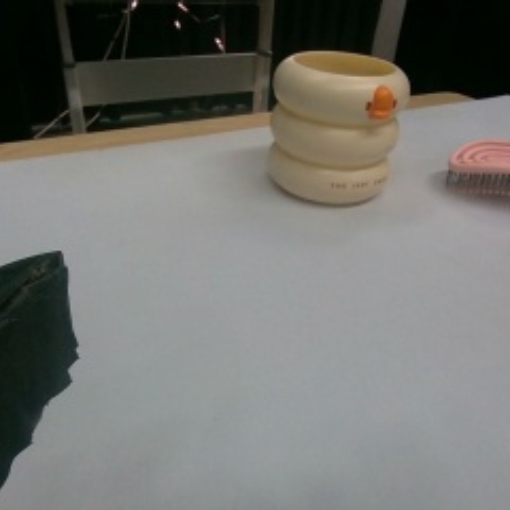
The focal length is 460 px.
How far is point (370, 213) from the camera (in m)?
0.362
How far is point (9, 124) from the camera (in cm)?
158.8
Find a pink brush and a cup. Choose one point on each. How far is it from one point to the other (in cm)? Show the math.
Pink brush: at (498, 166), depth ≈ 37.8 cm
Cup: at (341, 90), depth ≈ 31.6 cm
Offset across the image ≈ 14.7 cm
Depth offset = 37.8 − 31.6 = 6.2 cm
Total distance = √(offset across the image² + depth offset²) = √(14.7² + 6.2²) = 16.0 cm
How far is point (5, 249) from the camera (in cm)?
29.3
